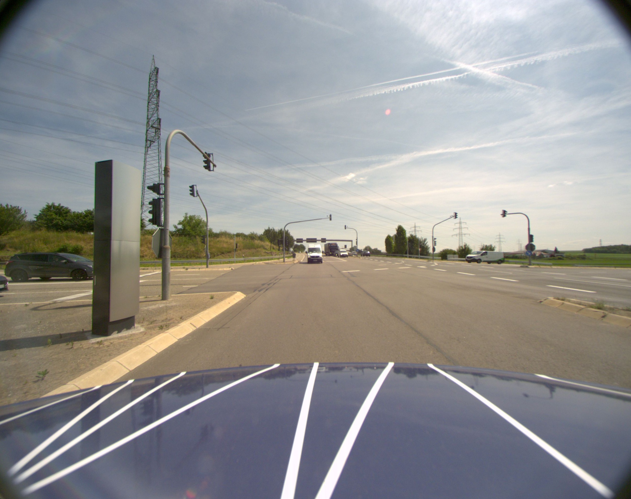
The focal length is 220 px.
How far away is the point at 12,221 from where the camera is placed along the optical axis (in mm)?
26161

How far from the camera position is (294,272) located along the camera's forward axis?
18529mm

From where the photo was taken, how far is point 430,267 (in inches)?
832

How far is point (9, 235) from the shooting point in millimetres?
26835

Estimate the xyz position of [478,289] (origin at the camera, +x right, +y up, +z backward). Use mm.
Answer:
(6558, -1515, -8966)

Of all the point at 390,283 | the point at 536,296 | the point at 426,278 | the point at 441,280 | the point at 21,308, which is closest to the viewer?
the point at 21,308

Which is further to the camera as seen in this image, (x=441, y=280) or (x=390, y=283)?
(x=441, y=280)

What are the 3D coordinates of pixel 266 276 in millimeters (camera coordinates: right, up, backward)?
(-3503, -1721, -15616)

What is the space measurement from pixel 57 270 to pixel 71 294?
5670mm

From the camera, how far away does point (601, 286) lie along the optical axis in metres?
10.1

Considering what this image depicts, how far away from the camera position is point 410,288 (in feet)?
30.7

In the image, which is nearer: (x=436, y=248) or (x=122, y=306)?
(x=122, y=306)

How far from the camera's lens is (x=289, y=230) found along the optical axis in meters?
66.1

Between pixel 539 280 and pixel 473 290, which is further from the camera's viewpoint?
pixel 539 280

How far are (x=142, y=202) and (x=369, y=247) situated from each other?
63835 mm

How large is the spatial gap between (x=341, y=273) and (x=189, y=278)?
1043cm

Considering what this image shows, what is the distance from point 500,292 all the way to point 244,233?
4720 cm

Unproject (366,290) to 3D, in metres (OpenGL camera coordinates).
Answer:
(2.05, -1.58, -9.17)

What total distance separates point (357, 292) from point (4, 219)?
42.7 metres

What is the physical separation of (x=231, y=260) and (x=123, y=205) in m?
31.7

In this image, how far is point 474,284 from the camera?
34.1 ft

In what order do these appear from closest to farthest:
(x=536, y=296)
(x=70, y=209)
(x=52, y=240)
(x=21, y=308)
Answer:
(x=21, y=308)
(x=536, y=296)
(x=52, y=240)
(x=70, y=209)

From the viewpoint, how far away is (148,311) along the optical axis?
19.2ft
